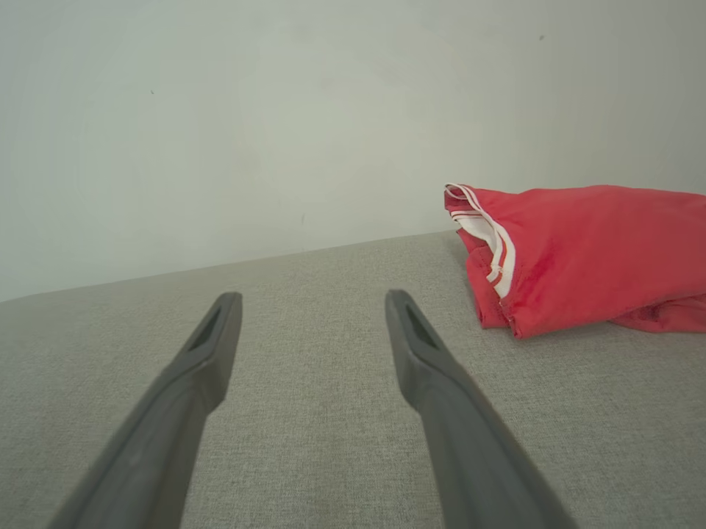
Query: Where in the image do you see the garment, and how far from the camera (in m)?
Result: (605, 253), 0.26 m
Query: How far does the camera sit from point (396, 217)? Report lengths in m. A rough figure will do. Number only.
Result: 0.63
